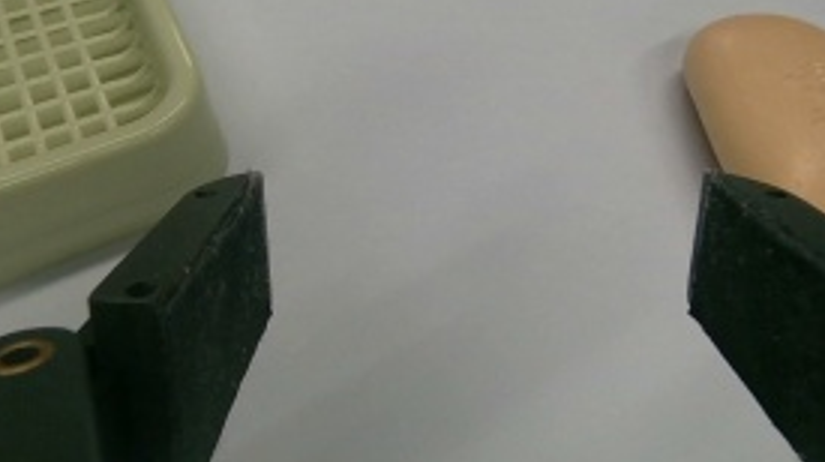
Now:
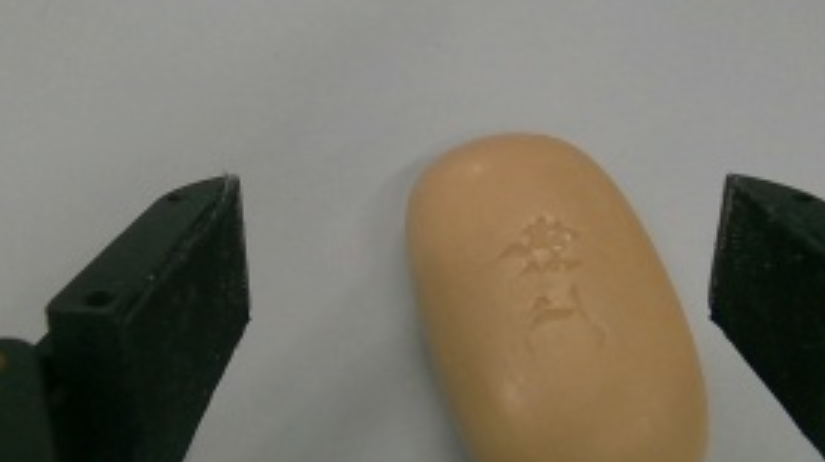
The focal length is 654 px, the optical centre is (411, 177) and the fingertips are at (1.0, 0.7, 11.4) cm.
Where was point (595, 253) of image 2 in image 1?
out of view
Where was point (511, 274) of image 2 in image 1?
[792, 91]
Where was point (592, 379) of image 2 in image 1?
out of view
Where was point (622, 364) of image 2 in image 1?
out of view
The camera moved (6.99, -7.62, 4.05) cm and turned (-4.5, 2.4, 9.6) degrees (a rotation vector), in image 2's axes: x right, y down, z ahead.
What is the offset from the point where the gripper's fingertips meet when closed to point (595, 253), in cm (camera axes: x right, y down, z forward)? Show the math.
In image 1: out of view, so can't triangulate
Depth by eye ≈ 14.4 cm
Right of the camera = (x - centre x) × depth / focal length = (595 - 411) × 14.4 / 654 = 4.1 cm
Down from the camera = (y - centre y) × depth / focal length = (253 - 177) × 14.4 / 654 = 1.7 cm
From the fingertips = (right, down, depth) - fingertips = (4.1, 1.7, 14.4) - (1.0, 0.7, 11.4) = (3.1, 1.0, 3.0) cm
Between the fingers? no
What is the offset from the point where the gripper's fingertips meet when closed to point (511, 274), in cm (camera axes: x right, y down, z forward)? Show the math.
In image 1: (792, 91)
Lens distortion: small
With the camera's turn undone = (792, 91) rotated by (4.5, -2.4, -9.6) degrees = (739, -19)
Shift in y = -19 - 274 = -293 px
Pixels from centre = -19 - 177 = -196 px
Depth = (focal length × move down - pixels from centre × move ahead) / shift = (654 × (-7.62) - (-196) × 4.05) / (-293) = (-4983.48 - (-793.8)) / (-293) = -4189.68 / (-293) = 14.3 cm
Right of the camera = (x - centre x) × depth / focal length = (511 - 411) × 14.3 / 654 = 2.2 cm
Down from the camera = (y - centre y) × depth / focal length = (274 - 177) × 14.3 / 654 = 2.1 cm
From the fingertips = (right, down, depth) - fingertips = (2.2, 2.1, 14.3) - (1.0, 0.7, 11.4) = (1.2, 1.4, 2.9) cm
Between the fingers? no
